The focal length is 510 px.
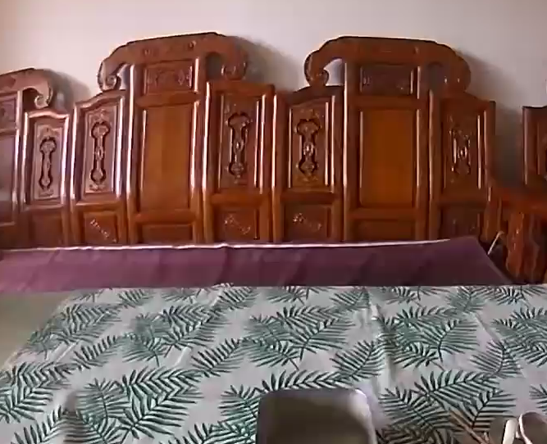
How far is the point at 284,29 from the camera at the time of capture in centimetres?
158.2

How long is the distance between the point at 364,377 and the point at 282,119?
3.559ft

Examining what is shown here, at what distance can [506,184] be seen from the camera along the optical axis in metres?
1.39

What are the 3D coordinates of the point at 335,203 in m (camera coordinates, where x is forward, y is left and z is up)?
(1.575, -0.191, 0.058)

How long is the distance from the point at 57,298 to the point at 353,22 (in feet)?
3.94

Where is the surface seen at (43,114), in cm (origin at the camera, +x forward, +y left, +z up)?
(168.4, 84.2, 41.5)

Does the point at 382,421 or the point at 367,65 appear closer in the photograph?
the point at 382,421

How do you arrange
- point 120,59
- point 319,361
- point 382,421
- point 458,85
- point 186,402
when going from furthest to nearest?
point 120,59, point 458,85, point 319,361, point 186,402, point 382,421

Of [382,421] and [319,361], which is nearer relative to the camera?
[382,421]

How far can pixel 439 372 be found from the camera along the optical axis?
25.70 inches

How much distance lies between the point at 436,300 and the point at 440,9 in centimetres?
108.9

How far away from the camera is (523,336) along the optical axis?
728mm

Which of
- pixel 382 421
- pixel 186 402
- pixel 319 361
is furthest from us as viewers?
pixel 319 361

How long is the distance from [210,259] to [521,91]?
1149mm

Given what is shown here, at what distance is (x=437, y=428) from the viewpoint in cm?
53.7

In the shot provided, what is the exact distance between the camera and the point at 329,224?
5.190 feet

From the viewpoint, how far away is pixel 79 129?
1.67 metres

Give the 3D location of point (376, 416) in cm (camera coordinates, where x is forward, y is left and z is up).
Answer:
(57.0, -12.2, -23.5)

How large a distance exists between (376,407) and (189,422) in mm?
235

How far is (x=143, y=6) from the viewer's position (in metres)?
1.61

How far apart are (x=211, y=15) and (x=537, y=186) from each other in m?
1.20

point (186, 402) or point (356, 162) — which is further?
point (356, 162)

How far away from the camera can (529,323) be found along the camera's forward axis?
768mm
